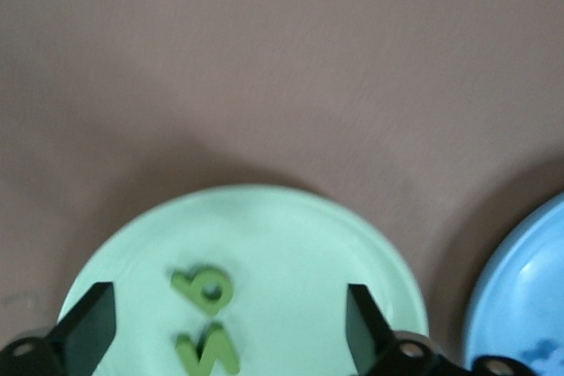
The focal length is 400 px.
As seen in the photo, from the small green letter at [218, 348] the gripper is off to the right.
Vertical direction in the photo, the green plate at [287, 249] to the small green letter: down.
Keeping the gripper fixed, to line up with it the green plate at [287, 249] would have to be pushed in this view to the left.
